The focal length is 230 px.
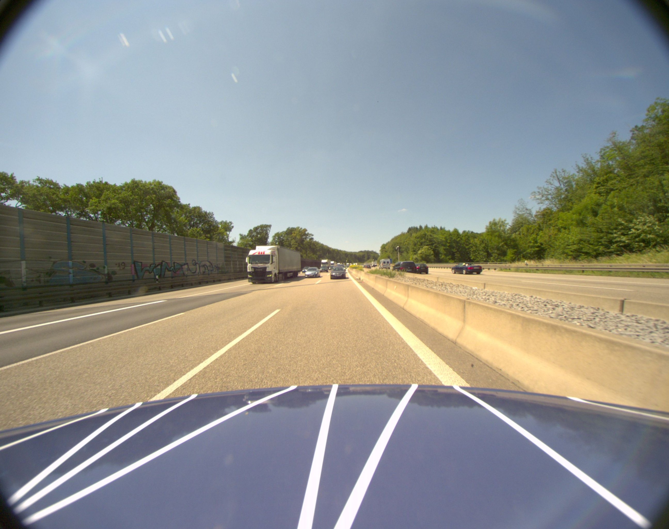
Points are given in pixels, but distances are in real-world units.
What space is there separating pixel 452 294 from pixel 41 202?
5637 centimetres

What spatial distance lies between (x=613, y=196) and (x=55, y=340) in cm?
4140

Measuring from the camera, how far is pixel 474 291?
778cm

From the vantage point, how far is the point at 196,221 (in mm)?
66797

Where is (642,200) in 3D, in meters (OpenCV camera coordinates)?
(28.67, -6.21, 21.93)

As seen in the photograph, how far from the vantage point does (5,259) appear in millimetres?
10967

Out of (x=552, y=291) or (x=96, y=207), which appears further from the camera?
(x=96, y=207)

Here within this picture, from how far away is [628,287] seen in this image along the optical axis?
38.0ft

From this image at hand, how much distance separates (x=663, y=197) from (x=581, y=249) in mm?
8262

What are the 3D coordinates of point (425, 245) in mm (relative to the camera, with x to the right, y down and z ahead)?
(27951, -6577, 72907)

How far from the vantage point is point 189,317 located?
334 inches

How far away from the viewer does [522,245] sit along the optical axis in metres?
45.2

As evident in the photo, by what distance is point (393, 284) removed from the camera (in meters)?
9.85

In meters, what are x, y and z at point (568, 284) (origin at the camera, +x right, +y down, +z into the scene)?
(13.27, 1.00, 13.41)

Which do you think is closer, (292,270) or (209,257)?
(209,257)

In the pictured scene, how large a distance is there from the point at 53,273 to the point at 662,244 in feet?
145

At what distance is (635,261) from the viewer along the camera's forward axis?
19323 mm

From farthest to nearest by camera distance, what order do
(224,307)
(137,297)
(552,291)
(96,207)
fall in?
(96,207)
(137,297)
(552,291)
(224,307)

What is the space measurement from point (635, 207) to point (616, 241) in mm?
3398

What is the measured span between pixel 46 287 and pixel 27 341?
9573 mm

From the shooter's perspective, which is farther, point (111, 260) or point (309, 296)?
point (111, 260)

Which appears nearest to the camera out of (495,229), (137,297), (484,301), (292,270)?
(484,301)

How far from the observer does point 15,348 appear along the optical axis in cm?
554
